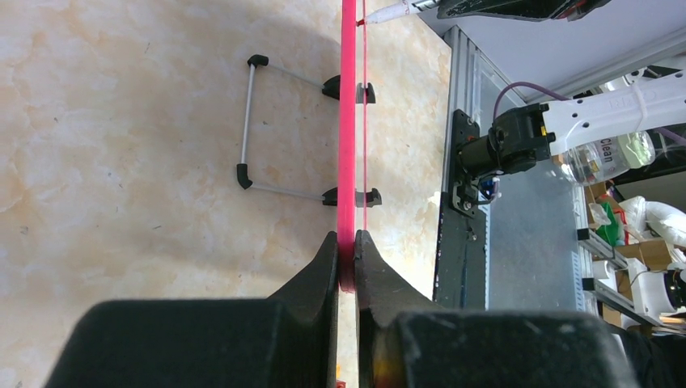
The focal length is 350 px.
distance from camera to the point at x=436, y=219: 21.2 inches
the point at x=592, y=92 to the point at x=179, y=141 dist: 36.0 inches
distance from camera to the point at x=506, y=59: 31.2 inches
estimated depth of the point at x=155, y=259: 11.4 inches
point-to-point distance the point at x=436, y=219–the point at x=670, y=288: 32.9 inches
